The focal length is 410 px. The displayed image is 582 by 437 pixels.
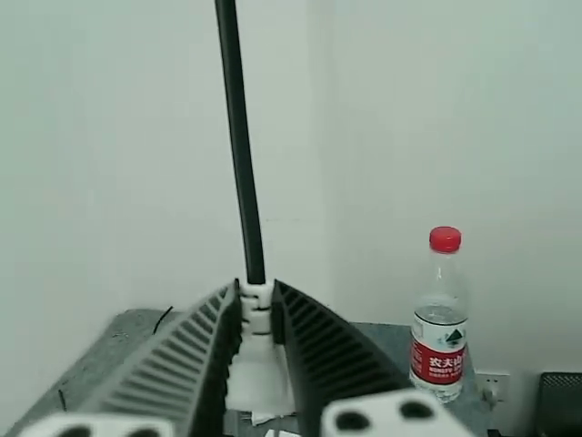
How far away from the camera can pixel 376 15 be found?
499 mm

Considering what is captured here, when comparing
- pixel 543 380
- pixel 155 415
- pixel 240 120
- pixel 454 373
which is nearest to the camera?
pixel 155 415

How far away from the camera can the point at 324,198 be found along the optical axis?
0.596 meters

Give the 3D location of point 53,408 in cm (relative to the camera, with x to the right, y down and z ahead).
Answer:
(-32.2, 25.7, 56.3)

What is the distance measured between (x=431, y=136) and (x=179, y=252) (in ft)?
1.382

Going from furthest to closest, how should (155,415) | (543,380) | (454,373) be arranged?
(543,380) → (454,373) → (155,415)

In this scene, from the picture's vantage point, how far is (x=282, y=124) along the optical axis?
0.562 metres

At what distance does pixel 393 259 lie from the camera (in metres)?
0.620

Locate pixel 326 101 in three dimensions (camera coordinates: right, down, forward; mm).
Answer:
(51, -157, 544)

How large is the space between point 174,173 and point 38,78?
0.724 ft

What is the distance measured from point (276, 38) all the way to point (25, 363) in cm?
55.6

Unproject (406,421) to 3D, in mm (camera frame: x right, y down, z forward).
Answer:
(20, 35, 71)

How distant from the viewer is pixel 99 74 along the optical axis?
0.564m

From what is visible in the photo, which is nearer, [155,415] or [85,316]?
[155,415]

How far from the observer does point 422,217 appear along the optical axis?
587 mm

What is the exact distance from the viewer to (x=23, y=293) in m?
0.575

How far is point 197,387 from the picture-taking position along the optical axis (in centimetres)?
8.3

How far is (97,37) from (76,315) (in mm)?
419

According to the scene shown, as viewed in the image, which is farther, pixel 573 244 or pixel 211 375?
pixel 573 244

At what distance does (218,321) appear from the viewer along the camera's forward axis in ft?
0.348

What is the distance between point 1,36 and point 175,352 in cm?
63.4

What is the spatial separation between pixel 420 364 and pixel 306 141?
0.319 m
